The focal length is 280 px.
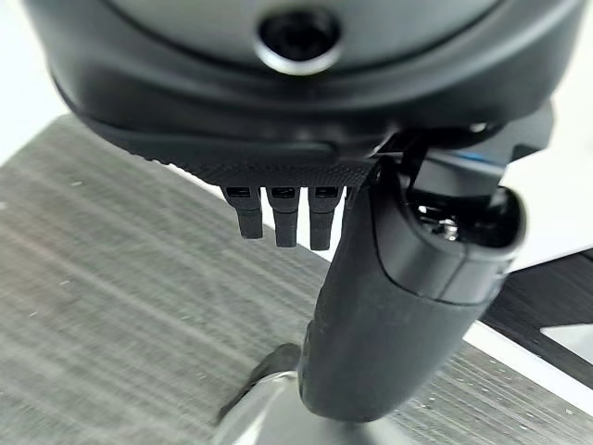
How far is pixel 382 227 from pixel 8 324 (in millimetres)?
627

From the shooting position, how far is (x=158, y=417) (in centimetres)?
44.5

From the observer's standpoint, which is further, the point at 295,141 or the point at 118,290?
the point at 118,290

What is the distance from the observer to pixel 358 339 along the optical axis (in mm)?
70

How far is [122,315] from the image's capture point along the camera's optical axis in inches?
18.66

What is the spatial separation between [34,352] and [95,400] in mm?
121

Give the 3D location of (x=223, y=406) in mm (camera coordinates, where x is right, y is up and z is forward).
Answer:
(-145, -293, 474)

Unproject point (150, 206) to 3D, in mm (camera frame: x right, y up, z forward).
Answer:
(-307, 53, 542)

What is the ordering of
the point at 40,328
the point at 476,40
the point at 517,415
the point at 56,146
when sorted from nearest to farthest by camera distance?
the point at 476,40 → the point at 40,328 → the point at 56,146 → the point at 517,415

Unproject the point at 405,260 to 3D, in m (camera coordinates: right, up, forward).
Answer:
(0.019, -0.005, 0.055)

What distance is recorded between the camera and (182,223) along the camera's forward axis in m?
0.548

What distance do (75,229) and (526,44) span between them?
2.088ft

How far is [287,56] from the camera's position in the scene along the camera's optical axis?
4.4cm

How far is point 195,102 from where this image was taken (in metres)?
0.047

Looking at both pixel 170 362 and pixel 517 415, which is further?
pixel 517 415

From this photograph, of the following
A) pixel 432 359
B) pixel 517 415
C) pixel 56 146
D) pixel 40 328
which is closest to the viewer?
pixel 432 359

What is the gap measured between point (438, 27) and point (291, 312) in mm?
551

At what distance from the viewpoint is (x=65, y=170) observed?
51.9 centimetres

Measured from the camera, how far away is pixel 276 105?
4.8cm

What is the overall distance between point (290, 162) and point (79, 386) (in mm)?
569

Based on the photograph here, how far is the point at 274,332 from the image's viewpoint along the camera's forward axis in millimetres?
534

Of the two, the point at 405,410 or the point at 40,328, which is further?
the point at 405,410

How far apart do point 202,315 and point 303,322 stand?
0.190m
